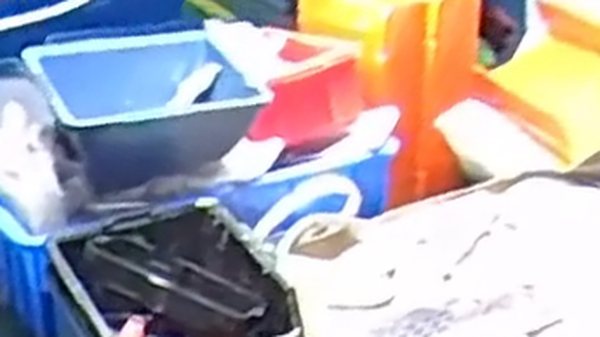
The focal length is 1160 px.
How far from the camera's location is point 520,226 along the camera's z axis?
2.725 feet

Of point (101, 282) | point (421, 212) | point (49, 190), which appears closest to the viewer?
point (101, 282)

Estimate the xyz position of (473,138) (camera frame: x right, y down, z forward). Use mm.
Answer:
(127, -22, 878)

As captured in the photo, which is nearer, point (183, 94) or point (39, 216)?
point (39, 216)

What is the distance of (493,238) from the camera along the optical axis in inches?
32.22

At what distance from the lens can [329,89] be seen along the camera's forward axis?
0.803 metres

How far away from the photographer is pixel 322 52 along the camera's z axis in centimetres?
82.7

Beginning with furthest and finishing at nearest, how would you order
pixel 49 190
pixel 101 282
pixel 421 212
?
1. pixel 421 212
2. pixel 49 190
3. pixel 101 282

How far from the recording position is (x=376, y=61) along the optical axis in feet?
2.673

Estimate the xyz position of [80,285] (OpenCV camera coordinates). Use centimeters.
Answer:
(-12.4, 6.6, 64.6)

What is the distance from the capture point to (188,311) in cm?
64.7

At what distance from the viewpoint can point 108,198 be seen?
72.6cm

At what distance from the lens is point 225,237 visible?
0.715 meters

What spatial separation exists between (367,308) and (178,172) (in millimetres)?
150

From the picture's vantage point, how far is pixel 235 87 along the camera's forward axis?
2.557 feet

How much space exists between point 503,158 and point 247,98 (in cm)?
22.9

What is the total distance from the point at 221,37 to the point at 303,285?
0.241 metres

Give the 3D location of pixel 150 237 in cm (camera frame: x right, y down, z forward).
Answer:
(-9.2, 4.2, 70.5)

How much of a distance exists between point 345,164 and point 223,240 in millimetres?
123

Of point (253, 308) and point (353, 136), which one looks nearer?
point (253, 308)

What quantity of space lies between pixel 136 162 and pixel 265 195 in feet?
0.292

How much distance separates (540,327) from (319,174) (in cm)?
17.1

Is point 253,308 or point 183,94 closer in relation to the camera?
point 253,308
